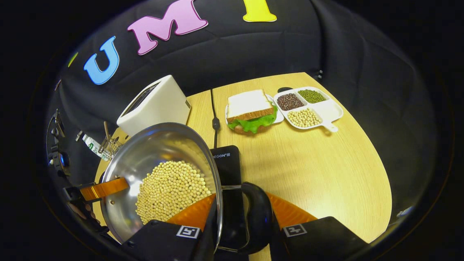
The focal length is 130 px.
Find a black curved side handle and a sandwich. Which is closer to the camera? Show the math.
Black curved side handle: at (260, 214), depth ~ 9.6 cm
Sandwich: at (252, 112), depth ~ 27.3 cm
Comparison: 9.6 < 27.3
Answer: black curved side handle
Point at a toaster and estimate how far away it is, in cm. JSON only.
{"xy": [159, 106], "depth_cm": 27.4}
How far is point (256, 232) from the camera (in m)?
0.077
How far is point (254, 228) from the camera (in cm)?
8.2
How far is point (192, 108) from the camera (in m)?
0.454
